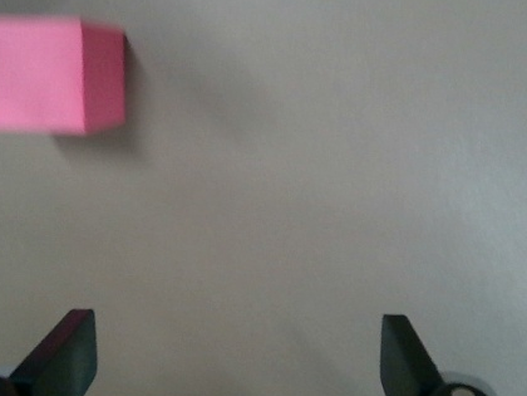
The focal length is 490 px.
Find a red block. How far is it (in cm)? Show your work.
Position in the image: (54, 74)
Endpoints: (53, 16), (53, 133)
Span in the image = 133 - 16 = 117 px
Actual span ≈ 6.4 cm
Distance = focal length · actual span / span in the image = 490 · 6.4 / 117 = 26.8 cm
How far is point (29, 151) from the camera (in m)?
0.343
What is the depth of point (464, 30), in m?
0.298
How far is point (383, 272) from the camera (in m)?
0.330
